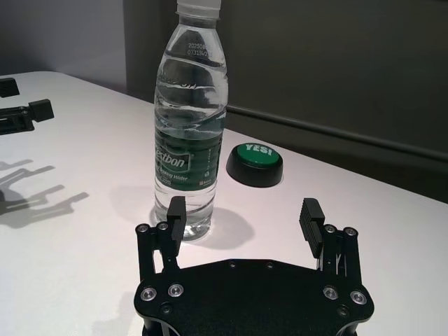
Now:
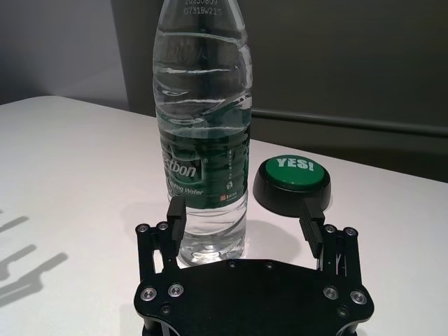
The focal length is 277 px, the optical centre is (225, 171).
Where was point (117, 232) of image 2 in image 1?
[124, 185]
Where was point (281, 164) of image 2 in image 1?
[248, 148]
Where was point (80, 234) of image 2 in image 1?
[96, 185]
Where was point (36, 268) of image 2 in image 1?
[66, 204]
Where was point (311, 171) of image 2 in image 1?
[269, 155]
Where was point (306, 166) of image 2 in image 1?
[266, 152]
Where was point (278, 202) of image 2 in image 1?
[243, 175]
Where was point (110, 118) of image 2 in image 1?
[111, 99]
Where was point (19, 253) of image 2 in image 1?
[52, 193]
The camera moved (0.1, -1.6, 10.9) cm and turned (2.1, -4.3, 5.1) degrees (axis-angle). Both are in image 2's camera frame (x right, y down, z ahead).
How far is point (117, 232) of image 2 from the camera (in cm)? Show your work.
Match in image 1: (124, 185)
Lens distortion: small
Corrected for the turn = (124, 185) rotated by (-2.1, 4.3, -5.1) degrees = (149, 203)
Disparity in x = 149 - 117 = 32 px
Pixels from centre = 149 - 225 = -76 px
Depth = (focal length * move right - pixels from centre * move ahead) / disparity = (277 * 0.1 - (-76) * 10.9) / 32 = (27.7 - (-828.4)) / 32 = 856.1 / 32 = 26.8 cm
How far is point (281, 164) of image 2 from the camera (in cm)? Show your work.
Match in image 1: (248, 148)
Lens distortion: small
Corrected for the turn = (248, 148) rotated by (-2.1, 4.3, -5.1) degrees = (267, 155)
Disparity in x = 267 - 281 = -14 px
Pixels from centre = 267 - 225 = 42 px
Depth = (focal length * move right - pixels from centre * move ahead) / disparity = (277 * 0.1 - 42 * 10.9) / (-14) = (27.7 - 457.8) / (-14) = -430.1 / (-14) = 30.7 cm
